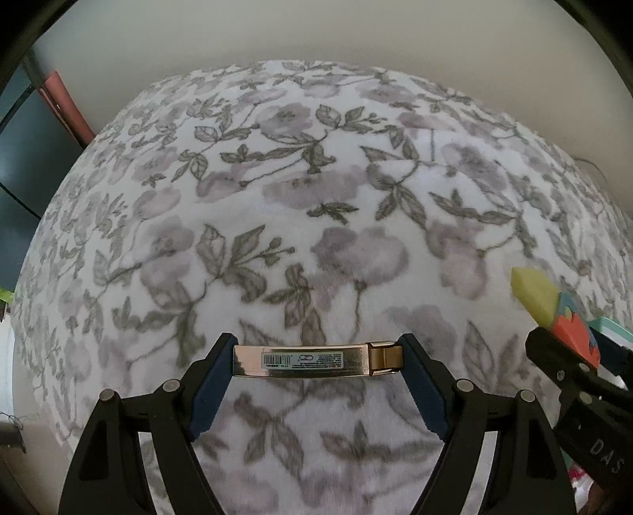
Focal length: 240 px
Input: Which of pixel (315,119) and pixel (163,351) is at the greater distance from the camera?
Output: pixel (315,119)
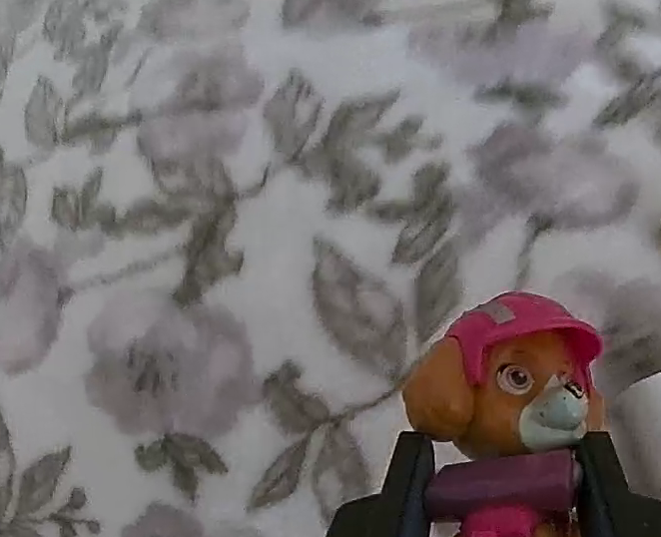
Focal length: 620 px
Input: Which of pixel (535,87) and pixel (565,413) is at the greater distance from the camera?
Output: pixel (535,87)
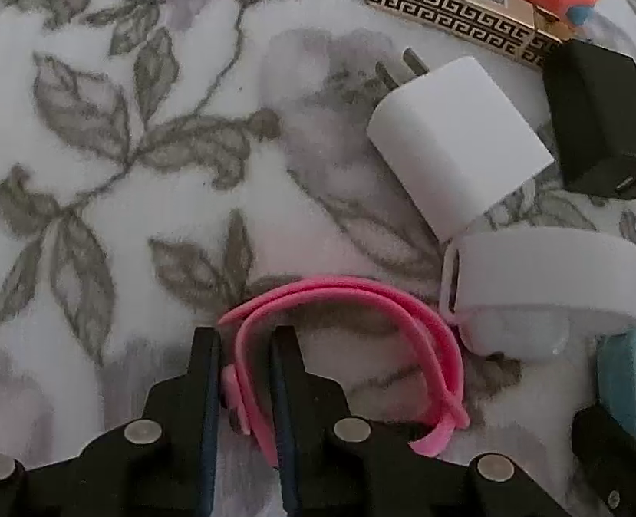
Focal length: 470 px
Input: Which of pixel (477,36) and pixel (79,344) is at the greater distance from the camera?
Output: pixel (477,36)
